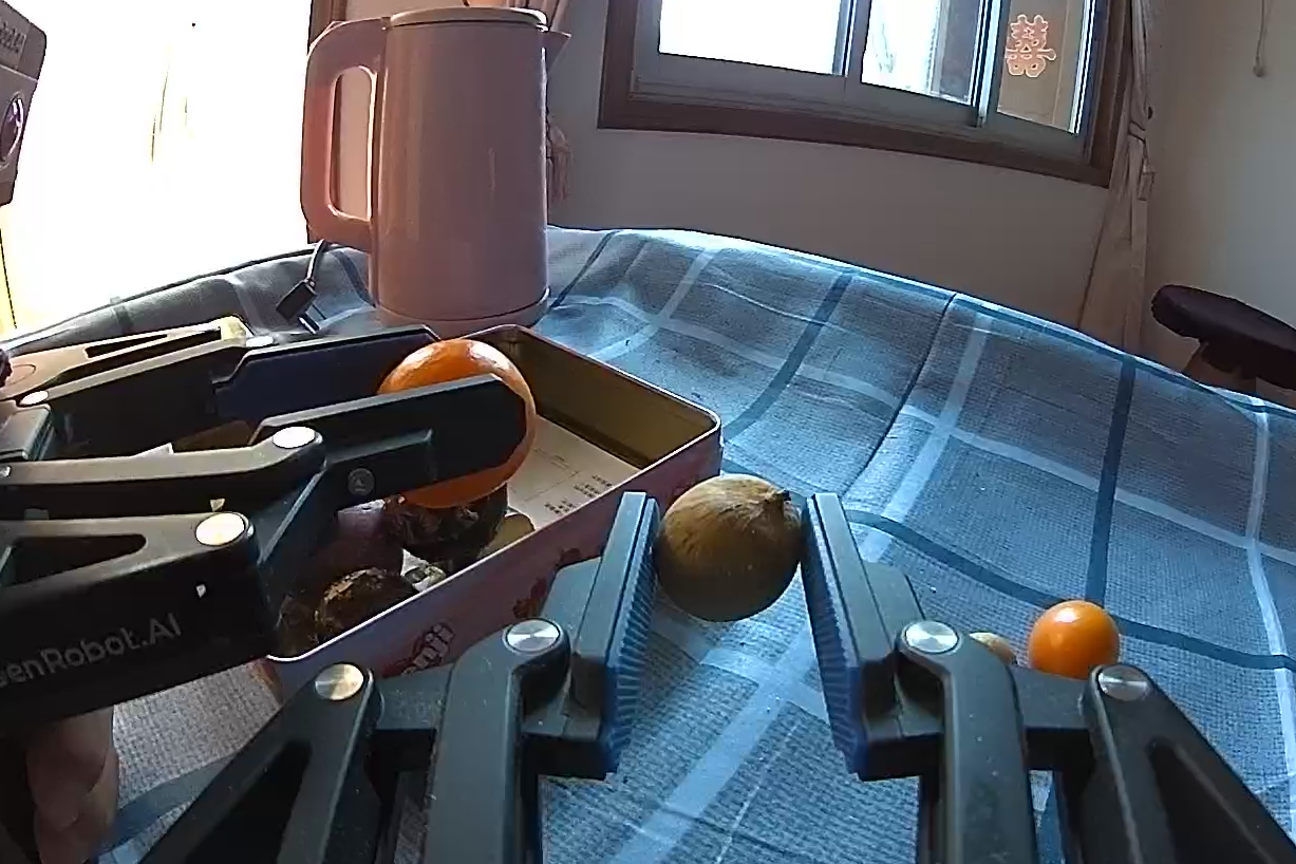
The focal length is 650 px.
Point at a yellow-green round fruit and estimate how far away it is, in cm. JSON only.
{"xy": [730, 543], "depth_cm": 10.7}
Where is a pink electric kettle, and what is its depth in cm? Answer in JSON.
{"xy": [454, 229], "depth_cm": 41.4}
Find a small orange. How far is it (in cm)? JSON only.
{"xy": [1071, 639], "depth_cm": 18.6}
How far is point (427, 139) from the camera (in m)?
0.390
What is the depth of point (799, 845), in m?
0.138
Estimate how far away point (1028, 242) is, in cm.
190.5
